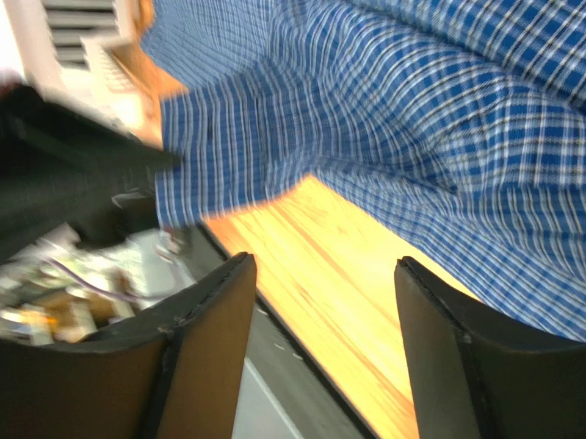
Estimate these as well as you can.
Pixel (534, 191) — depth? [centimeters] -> Looks like 13.0 centimeters.
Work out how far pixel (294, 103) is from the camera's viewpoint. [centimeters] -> 21.0 centimeters, roughly.
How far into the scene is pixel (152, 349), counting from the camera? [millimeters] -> Around 67 millimeters.
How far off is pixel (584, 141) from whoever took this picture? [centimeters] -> About 11.7 centimeters.
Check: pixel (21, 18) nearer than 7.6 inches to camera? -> no
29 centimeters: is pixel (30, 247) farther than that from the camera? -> no
